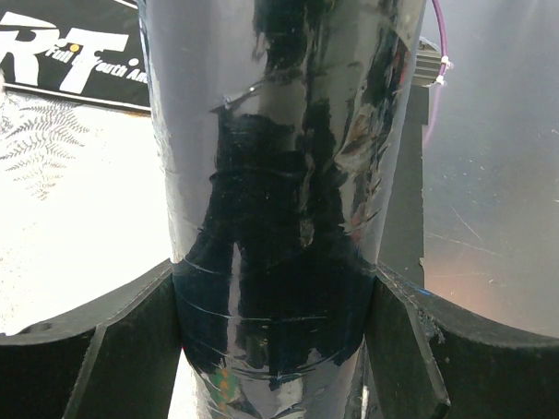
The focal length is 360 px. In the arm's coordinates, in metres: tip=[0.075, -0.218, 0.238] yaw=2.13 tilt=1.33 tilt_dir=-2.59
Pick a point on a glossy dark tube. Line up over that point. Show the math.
Glossy dark tube: pixel (279, 89)
Spot straight below the gripper: (275, 261)
Gap right in the image: about -0.003 m
Gap up in the image: about 0.003 m
Image right, in the arm's axes = (cos(yaw), sin(yaw)) = (cos(2.13), sin(2.13)) = (-0.531, 0.848)
Image up, in the arm's axes = (-sin(yaw), cos(yaw)) = (-0.848, -0.531)
Move = gap right * image right + gap up * image up = -0.003 * (-0.531, 0.848) + 0.003 * (-0.848, -0.531) = (-0.001, -0.004) m
Goal = tip + move = (0.075, -0.218) + (-0.001, -0.004) = (0.074, -0.222) m
Distance to move = sqrt((-0.001)^2 + (-0.004)^2) = 0.004 m
Already lined up (within 0.02 m)? 0.004 < 0.02, so yes
